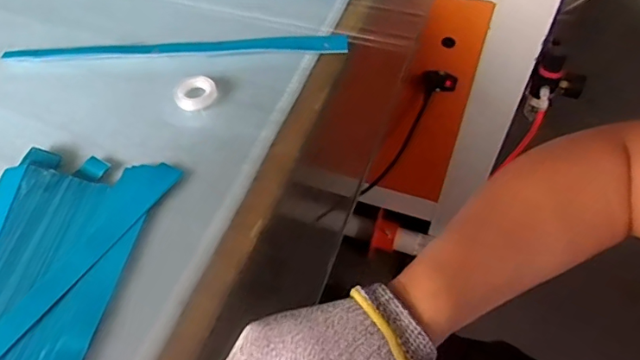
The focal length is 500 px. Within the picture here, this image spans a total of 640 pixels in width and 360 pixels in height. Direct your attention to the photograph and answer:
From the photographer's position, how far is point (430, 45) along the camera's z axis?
0.810 meters

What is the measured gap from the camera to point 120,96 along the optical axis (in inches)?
20.38

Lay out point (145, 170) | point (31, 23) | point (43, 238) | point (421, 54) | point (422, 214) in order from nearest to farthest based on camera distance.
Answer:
point (43, 238), point (145, 170), point (31, 23), point (421, 54), point (422, 214)

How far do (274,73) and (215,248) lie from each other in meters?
0.215

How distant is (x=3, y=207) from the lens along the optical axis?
0.405 metres

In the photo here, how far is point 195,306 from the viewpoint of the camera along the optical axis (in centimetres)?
38.0

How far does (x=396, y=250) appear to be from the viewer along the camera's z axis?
1.224m

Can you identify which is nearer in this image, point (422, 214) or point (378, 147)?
point (378, 147)

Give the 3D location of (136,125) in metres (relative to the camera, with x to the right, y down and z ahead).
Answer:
(-0.188, -0.055, 0.497)

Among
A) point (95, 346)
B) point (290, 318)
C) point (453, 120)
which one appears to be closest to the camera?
point (290, 318)

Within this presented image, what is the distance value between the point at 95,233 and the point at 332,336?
0.781ft

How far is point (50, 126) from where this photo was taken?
1.616 ft

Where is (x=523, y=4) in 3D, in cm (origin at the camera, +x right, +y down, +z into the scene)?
(29.1, -25.2, 73.6)

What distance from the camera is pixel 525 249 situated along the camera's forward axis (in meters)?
0.331

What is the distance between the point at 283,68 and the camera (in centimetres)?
53.9

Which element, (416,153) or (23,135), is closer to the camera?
(23,135)

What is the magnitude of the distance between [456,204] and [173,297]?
2.902 ft

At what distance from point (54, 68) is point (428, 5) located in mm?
528

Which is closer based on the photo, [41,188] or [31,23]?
[41,188]

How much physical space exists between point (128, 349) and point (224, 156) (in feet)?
0.623

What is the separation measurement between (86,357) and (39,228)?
11.8cm

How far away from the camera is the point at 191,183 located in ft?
1.470

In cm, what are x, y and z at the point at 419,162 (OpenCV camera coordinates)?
(19.8, -3.5, 102.5)
